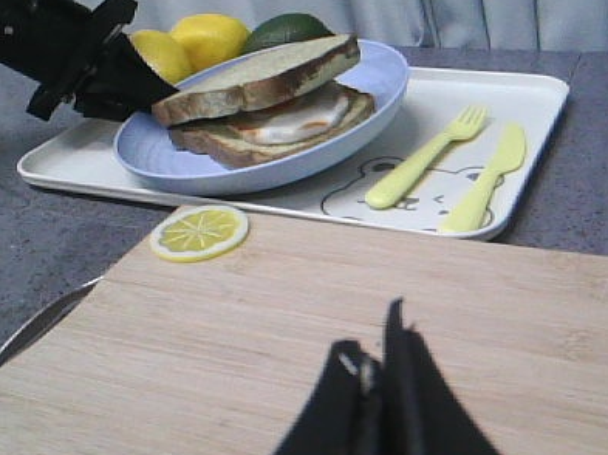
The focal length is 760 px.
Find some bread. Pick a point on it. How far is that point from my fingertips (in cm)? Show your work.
Where the fingertips would meet: pixel (384, 395), depth: about 11.7 cm
Bread: pixel (271, 76), depth: about 50.4 cm
Forward = object depth - fingertip depth = 50.4 - 11.7 = 38.7 cm
Right of the fingertips: about -6.5 cm
Down from the fingertips: about -10.5 cm
Straight-line distance = sqrt(forward^2 + right^2 + down^2) = sqrt(38.7^2 + (-6.5)^2 + (-10.5)^2) = 40.6 cm
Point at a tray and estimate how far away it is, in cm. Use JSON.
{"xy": [76, 161], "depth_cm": 59.0}
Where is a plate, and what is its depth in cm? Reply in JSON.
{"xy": [147, 153], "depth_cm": 55.6}
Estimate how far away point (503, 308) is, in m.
0.37
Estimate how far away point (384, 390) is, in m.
0.10
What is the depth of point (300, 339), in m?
0.36
